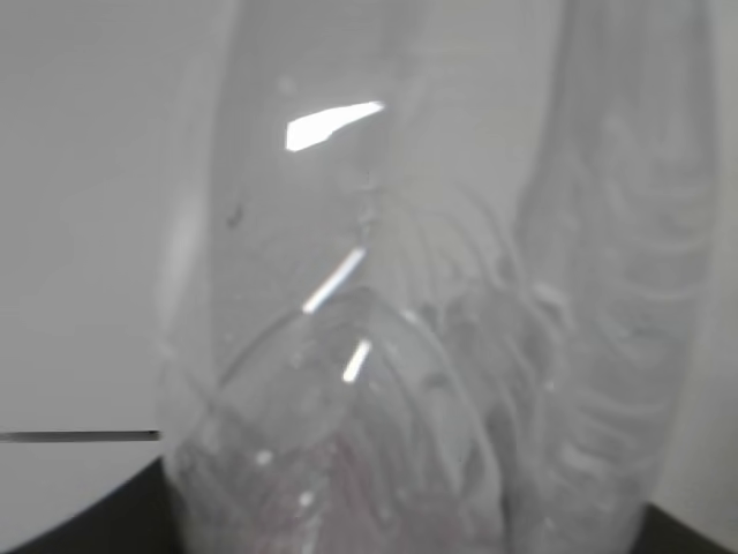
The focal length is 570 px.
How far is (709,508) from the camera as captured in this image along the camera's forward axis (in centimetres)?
26.5

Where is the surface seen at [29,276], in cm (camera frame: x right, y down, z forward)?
(-21.1, 1.2, 35.5)

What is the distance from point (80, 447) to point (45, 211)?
0.486 ft

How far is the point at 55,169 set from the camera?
36.5cm

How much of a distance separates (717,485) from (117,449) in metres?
0.332

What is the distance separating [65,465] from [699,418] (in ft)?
1.167

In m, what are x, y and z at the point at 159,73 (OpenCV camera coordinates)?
(-0.142, -0.125, 0.388)

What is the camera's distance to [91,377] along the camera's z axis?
0.358m

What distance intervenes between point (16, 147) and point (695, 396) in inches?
16.24

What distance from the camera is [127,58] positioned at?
1.262 ft

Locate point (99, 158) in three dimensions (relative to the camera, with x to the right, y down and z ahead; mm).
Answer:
(-176, -65, 373)

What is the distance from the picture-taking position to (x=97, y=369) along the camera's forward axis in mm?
359

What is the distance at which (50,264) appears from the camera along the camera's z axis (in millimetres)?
359

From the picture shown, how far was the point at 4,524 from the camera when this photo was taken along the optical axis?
1.111 ft

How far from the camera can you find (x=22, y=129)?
363 mm

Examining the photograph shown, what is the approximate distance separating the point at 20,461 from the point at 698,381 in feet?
1.249

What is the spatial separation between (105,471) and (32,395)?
6.4 cm

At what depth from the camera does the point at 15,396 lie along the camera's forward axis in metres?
0.347
